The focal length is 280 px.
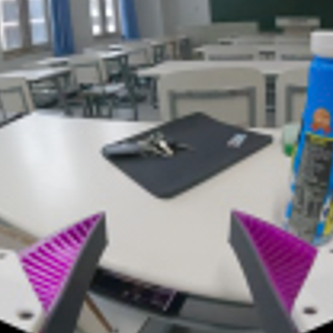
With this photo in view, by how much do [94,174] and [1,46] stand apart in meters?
3.143

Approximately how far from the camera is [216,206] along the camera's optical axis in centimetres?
35.6

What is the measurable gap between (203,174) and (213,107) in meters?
0.700

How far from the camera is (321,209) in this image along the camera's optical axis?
9.18 inches

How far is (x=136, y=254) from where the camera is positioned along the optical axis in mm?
295

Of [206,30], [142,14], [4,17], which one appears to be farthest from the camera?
[142,14]

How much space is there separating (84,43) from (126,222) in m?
4.415

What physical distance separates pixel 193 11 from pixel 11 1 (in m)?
4.061

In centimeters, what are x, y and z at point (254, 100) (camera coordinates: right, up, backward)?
(33.2, 23.7, -99.6)

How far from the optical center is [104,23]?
4.600 m

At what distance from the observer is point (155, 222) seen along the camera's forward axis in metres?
0.342

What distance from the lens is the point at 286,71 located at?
95.3 centimetres

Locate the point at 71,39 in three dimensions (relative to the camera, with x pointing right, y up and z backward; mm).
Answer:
(-1377, 1766, -3571)

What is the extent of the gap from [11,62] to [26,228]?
10.699ft

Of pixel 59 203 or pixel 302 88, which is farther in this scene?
pixel 302 88

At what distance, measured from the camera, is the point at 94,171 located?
0.473 m

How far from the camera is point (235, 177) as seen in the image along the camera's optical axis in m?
0.413

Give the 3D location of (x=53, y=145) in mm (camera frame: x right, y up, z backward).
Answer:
(-255, 39, -595)

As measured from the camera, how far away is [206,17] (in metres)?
5.422

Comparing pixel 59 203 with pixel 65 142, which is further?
pixel 65 142

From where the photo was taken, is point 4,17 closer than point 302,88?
No

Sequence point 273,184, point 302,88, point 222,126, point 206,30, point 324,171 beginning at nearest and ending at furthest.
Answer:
point 324,171 < point 273,184 < point 222,126 < point 302,88 < point 206,30

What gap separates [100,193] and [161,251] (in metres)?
0.154
